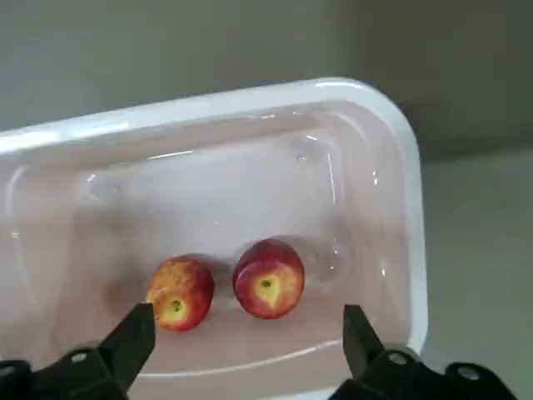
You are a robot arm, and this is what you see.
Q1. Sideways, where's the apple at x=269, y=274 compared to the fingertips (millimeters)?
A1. Right by 7 millimetres.

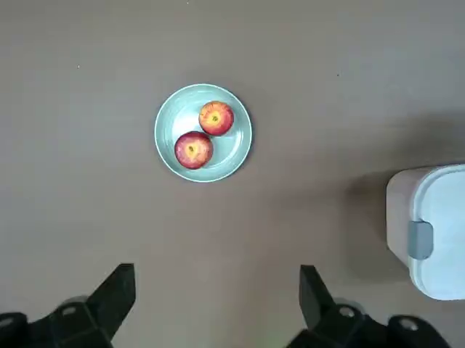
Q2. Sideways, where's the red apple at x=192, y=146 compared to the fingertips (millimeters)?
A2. Left by 76 millimetres.

